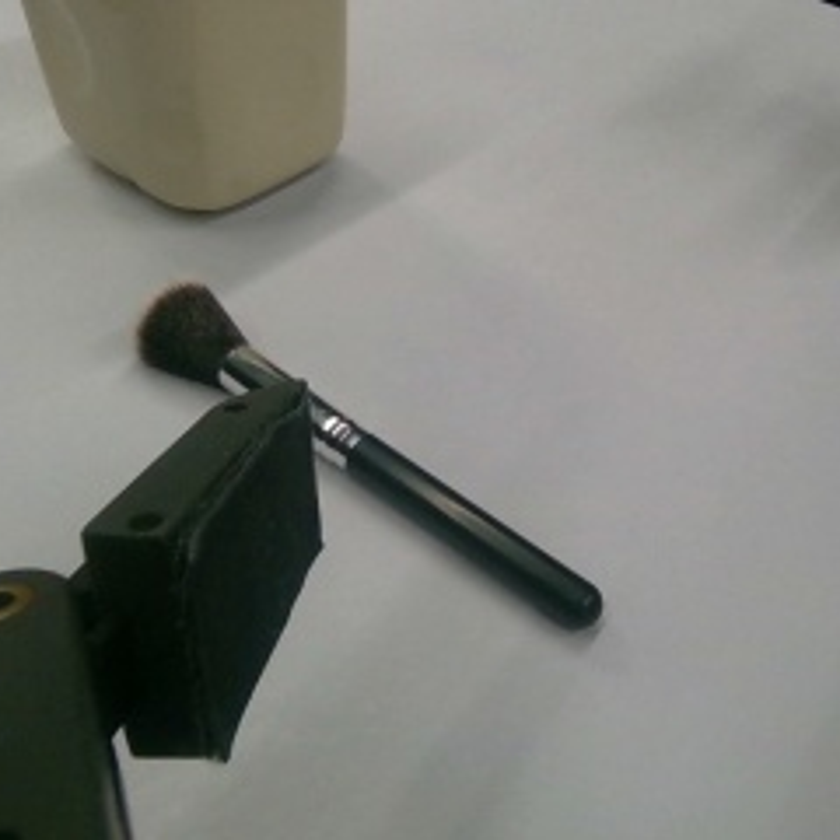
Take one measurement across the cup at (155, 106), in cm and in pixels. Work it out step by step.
Physical size ~ 9.6 cm
Endpoints: (54, 106), (344, 106)
Size in pixels = 344 - 54 = 290 px
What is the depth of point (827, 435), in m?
0.249
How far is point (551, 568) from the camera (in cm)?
18.5
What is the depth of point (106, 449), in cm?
19.8
